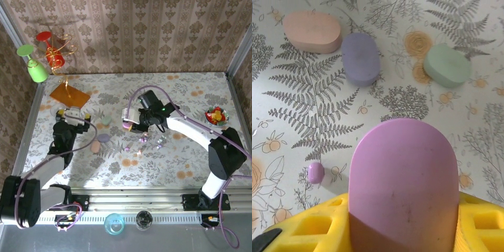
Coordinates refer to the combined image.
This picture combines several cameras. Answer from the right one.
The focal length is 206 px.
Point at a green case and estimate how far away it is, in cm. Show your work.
Location: (448, 65)
Endpoints: (427, 52), (466, 80)
Size in pixels = sqrt((466 - 427)**2 + (80 - 52)**2) = 48 px
Real size ~ 5.7 cm
Depth = focal length * real size / size in pixels = 206 * 5.7 / 48 = 24.5 cm
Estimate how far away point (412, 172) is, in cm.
7.0
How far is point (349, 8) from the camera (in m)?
0.262
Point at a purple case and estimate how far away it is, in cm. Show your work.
Location: (360, 58)
Endpoints: (359, 32), (362, 86)
Size in pixels = sqrt((362 - 359)**2 + (86 - 32)**2) = 54 px
Real size ~ 6.1 cm
Depth = focal length * real size / size in pixels = 206 * 6.1 / 54 = 23.3 cm
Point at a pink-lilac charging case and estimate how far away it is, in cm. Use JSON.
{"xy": [403, 181], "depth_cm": 7.0}
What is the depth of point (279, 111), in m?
0.219
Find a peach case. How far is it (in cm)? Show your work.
Location: (311, 31)
Endpoints: (284, 32), (340, 32)
Size in pixels = 340 - 284 = 56 px
Real size ~ 6.0 cm
Depth = focal length * real size / size in pixels = 206 * 6.0 / 56 = 22.1 cm
